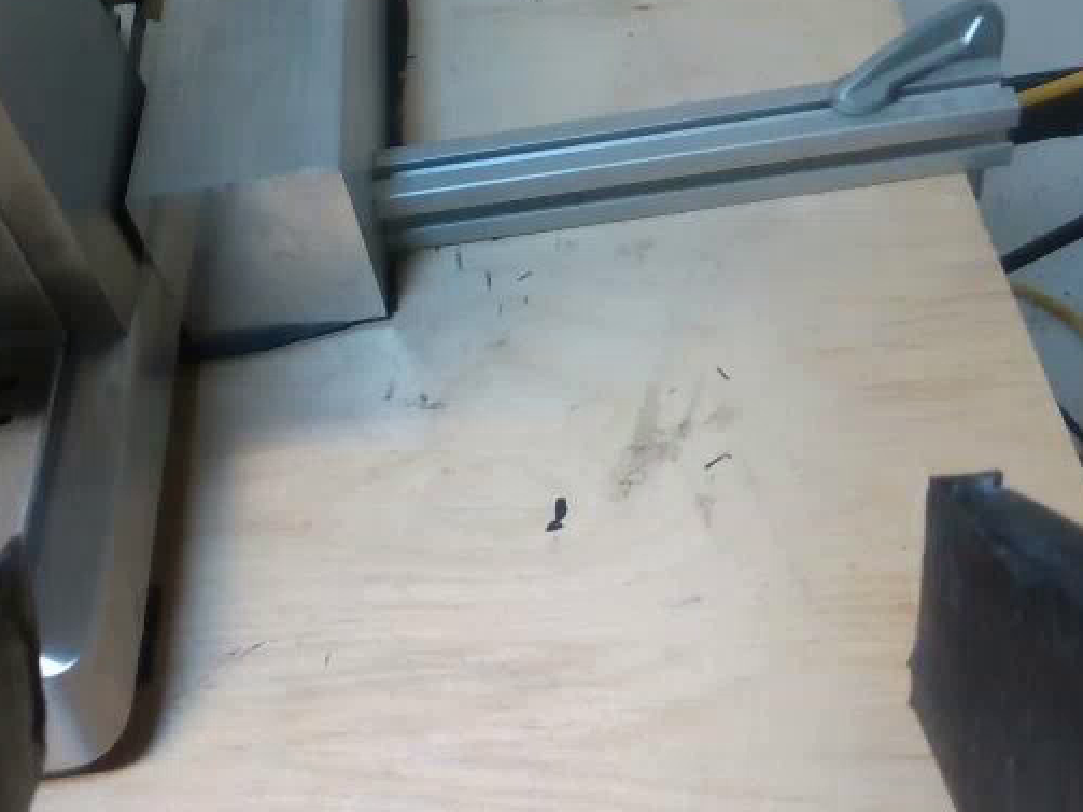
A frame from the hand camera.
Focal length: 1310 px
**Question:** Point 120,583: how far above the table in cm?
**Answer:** 4.0 cm

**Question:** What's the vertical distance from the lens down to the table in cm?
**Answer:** 36.5 cm

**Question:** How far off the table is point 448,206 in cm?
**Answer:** 2.0 cm

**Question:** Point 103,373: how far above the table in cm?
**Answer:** 5.1 cm

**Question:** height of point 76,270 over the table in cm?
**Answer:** 8.1 cm

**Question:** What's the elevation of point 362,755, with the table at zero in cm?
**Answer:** 0.0 cm

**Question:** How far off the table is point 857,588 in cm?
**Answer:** 0.0 cm

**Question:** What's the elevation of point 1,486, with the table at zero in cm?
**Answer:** 5.9 cm

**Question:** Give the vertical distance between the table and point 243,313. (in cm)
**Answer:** 1.7 cm

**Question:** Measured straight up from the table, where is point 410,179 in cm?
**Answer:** 2.7 cm

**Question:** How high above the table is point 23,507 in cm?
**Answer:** 6.0 cm

